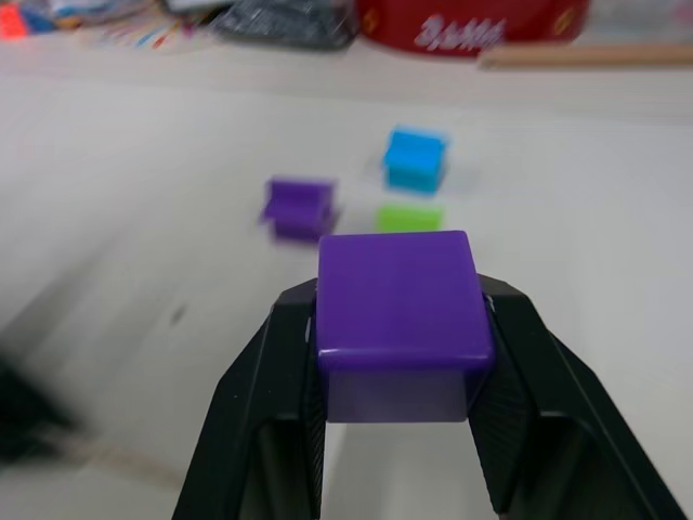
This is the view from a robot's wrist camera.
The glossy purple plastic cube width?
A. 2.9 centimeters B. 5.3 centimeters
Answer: A
